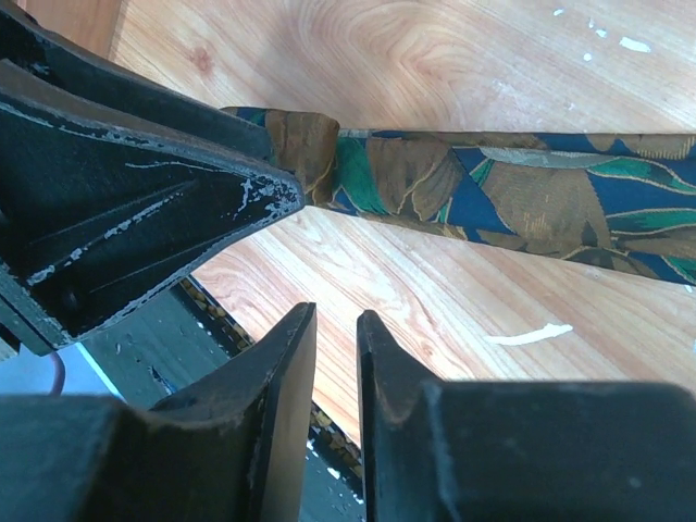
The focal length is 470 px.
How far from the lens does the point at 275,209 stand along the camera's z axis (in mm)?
148

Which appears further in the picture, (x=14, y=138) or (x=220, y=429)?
(x=14, y=138)

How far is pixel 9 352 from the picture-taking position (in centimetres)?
12.4

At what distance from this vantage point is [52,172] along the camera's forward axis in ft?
0.37

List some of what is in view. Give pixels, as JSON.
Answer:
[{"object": "tie", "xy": [549, 196]}]

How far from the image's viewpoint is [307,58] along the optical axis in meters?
0.21

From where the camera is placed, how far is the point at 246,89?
0.766 ft

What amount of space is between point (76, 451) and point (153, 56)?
28.1 centimetres

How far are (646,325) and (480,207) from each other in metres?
0.07

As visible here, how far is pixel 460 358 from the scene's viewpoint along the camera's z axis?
202 mm

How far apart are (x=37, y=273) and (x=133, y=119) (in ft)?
0.15

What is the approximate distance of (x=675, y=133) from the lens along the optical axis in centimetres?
14.4

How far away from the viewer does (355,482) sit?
25.5cm

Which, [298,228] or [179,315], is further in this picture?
[179,315]

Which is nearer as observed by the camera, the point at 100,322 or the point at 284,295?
the point at 100,322

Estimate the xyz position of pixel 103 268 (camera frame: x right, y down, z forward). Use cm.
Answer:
(-7.0, 0.2, 13.4)

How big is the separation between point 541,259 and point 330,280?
0.10m

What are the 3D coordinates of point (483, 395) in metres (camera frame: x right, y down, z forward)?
(0.010, 0.010, 0.034)
